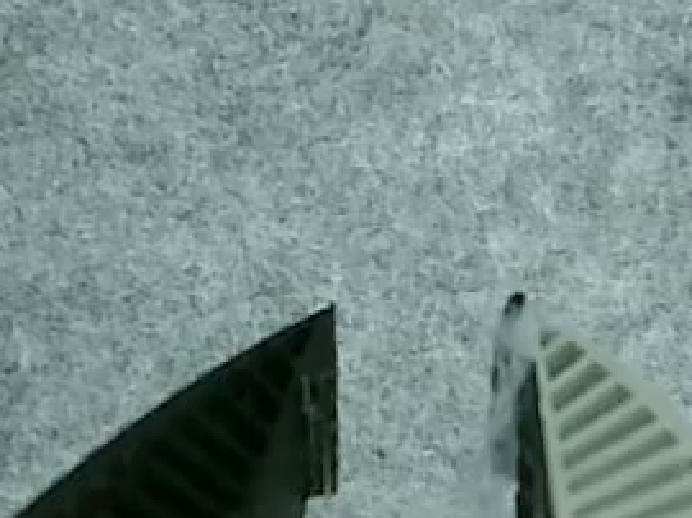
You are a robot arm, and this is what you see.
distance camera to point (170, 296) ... 7.6 inches.
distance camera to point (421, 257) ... 7.3 inches.
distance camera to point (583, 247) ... 7.1 inches.
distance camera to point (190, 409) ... 4.5 inches.
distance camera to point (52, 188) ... 7.3 inches.
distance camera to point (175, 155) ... 7.1 inches.
